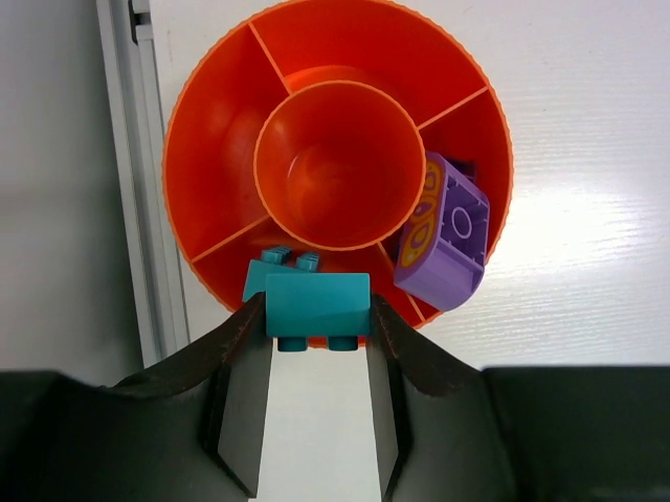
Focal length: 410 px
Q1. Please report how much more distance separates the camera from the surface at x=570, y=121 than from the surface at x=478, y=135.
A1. 0.079 m.

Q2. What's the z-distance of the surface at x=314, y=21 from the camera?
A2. 0.182 m.

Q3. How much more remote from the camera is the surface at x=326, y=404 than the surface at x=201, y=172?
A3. 0.078 m.

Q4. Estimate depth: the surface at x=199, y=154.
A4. 0.194 m.

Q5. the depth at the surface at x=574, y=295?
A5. 0.273 m.

